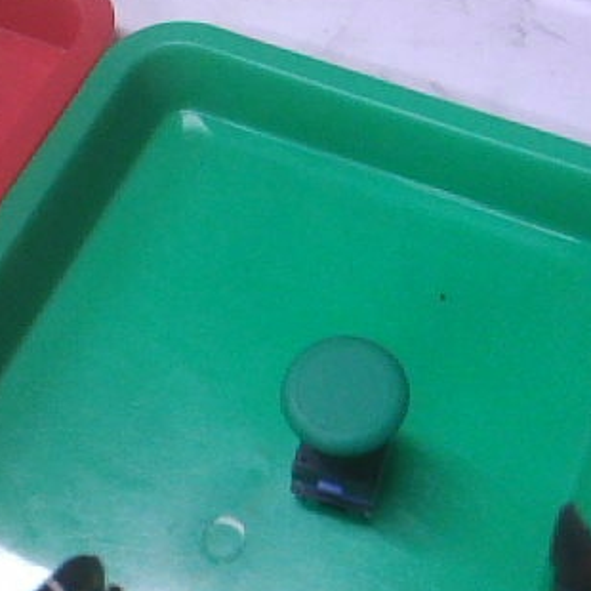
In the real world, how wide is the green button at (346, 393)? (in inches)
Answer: approx. 1.4 in
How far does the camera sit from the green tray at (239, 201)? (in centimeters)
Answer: approx. 39.2 cm
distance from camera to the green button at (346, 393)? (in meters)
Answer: approx. 0.272 m
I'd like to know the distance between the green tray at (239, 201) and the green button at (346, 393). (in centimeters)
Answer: approx. 14.8 cm
